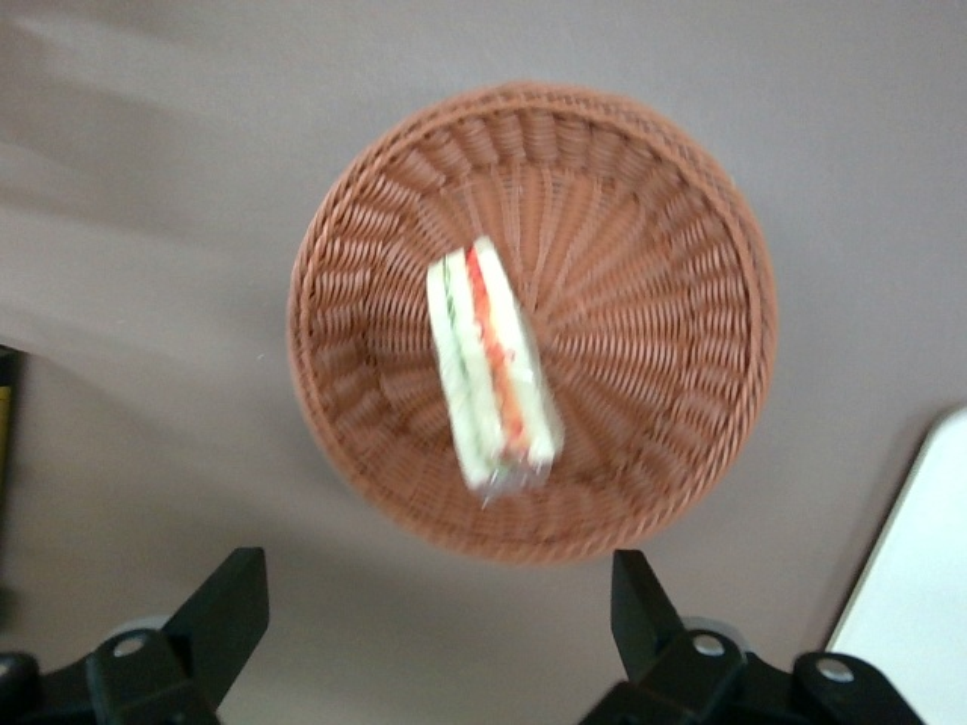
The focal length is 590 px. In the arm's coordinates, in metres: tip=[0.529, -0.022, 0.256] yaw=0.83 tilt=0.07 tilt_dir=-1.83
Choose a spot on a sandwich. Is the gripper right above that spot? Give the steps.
Sandwich: at (491, 370)
Spot straight below the gripper: (479, 417)
Error right in the image ≈ 0.006 m
Error up in the image ≈ 0.022 m
Image right, in the arm's axes = (cos(yaw), sin(yaw)) = (cos(0.83), sin(0.83)) = (0.675, 0.738)
Image up, in the arm's axes = (-sin(yaw), cos(yaw)) = (-0.738, 0.675)
Move = error right · image right + error up · image up = 0.006 · (0.675, 0.738) + 0.022 · (-0.738, 0.675) = (-0.012, 0.019) m
Goal = tip + move = (0.529, -0.022) + (-0.012, 0.019) = (0.517, -0.003) m
Length of the move = √((-0.012)² + 0.019²) = 0.022 m
Lined up (within 0.02 m)? 0.022 ≥ 0.02, so no
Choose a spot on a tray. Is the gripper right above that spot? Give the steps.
Tray: at (925, 606)
Spot straight below the gripper: (479, 417)
Error right in the image ≈ 0.321 m
Error up in the image ≈ -0.176 m
Image right, in the arm's axes = (cos(yaw), sin(yaw)) = (cos(0.83), sin(0.83)) = (0.675, 0.738)
Image up, in the arm's axes = (-sin(yaw), cos(yaw)) = (-0.738, 0.675)
Move = error right · image right + error up · image up = 0.321 · (0.675, 0.738) + (-0.176) · (-0.738, 0.675) = (0.347, 0.118) m
Goal = tip + move = (0.529, -0.022) + (0.347, 0.118) = (0.876, 0.096) m
Length of the move = √(0.347² + 0.118²) = 0.367 m
Lined up (within 0.02 m)? 0.367 ≥ 0.02, so no
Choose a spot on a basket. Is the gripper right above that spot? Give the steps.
Basket: at (665, 272)
Spot straight below the gripper: (479, 417)
Error right in the image ≈ 0.114 m
Error up in the image ≈ 0.071 m
Image right, in the arm's axes = (cos(yaw), sin(yaw)) = (cos(0.83), sin(0.83)) = (0.675, 0.738)
Image up, in the arm's axes = (-sin(yaw), cos(yaw)) = (-0.738, 0.675)
Move = error right · image right + error up · image up = 0.114 · (0.675, 0.738) + 0.071 · (-0.738, 0.675) = (0.025, 0.132) m
Goal = tip + move = (0.529, -0.022) + (0.025, 0.132) = (0.554, 0.110) m
Length of the move = √(0.025² + 0.132²) = 0.134 m
Lined up (within 0.02 m)? 0.134 ≥ 0.02, so no
